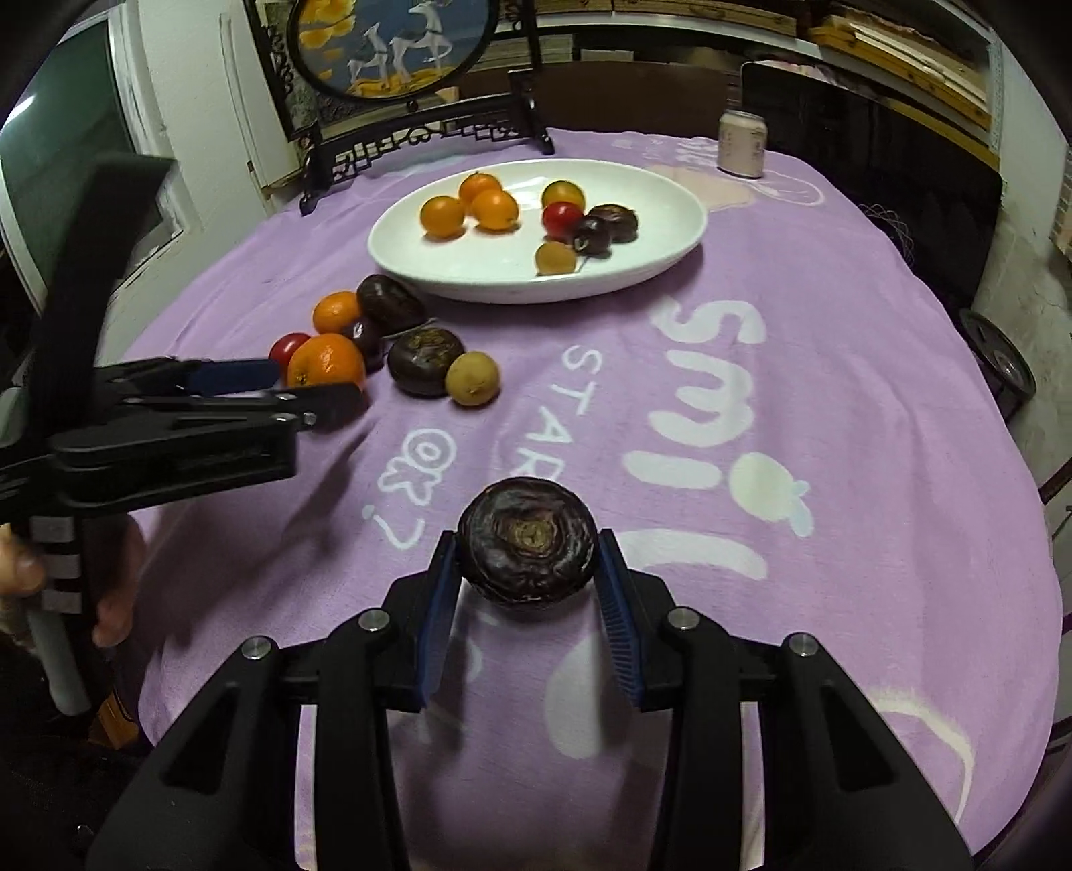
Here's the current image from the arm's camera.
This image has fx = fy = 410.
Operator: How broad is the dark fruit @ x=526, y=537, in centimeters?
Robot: 3.9
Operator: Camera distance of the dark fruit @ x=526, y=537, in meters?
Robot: 0.111
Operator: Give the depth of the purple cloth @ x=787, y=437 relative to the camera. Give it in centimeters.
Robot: 16.3
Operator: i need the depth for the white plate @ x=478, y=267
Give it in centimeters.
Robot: 27.1
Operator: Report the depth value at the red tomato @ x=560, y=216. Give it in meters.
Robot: 0.263
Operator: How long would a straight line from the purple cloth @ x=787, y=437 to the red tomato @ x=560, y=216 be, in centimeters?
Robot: 21.0
